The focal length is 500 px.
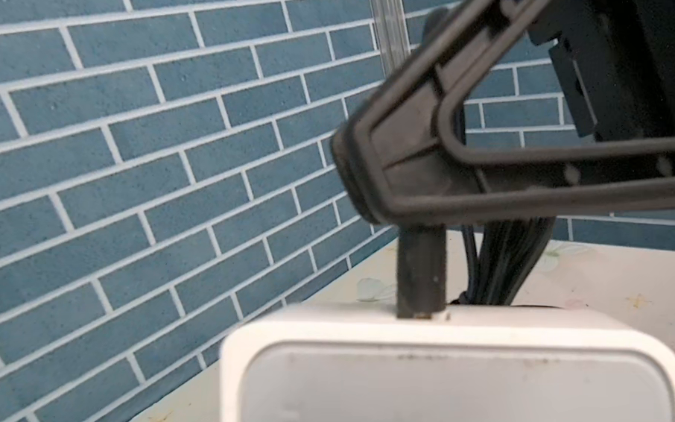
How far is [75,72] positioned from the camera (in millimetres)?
535

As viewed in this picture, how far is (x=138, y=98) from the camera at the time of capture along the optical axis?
22.42 inches

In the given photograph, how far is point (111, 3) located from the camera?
1.810 ft

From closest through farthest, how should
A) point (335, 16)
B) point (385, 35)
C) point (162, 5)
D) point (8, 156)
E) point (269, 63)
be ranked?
point (8, 156), point (162, 5), point (269, 63), point (335, 16), point (385, 35)

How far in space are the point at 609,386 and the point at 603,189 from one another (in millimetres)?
30

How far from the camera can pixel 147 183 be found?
0.58 meters

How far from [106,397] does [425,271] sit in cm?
56.3

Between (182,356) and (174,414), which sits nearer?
(174,414)

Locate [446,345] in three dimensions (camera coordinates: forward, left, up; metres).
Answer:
(0.068, -0.016, -0.018)

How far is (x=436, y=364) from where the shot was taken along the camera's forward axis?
6.8 centimetres

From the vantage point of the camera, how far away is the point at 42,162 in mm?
518

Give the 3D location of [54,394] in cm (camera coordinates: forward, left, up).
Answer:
(52.8, 25.7, -16.5)

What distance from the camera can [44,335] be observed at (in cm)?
52.2

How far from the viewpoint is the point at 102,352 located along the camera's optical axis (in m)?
0.55

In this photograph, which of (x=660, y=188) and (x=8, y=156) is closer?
(x=660, y=188)

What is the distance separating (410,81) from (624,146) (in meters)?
0.04

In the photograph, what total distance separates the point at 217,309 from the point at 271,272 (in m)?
0.08

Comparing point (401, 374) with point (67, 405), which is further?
point (67, 405)

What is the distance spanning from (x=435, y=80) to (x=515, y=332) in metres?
0.04

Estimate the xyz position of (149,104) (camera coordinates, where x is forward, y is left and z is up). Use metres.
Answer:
(0.576, 0.180, 0.096)

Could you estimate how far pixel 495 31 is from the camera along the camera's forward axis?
0.257 feet

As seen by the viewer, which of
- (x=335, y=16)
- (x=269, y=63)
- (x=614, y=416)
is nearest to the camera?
(x=614, y=416)

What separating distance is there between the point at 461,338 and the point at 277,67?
0.64 metres
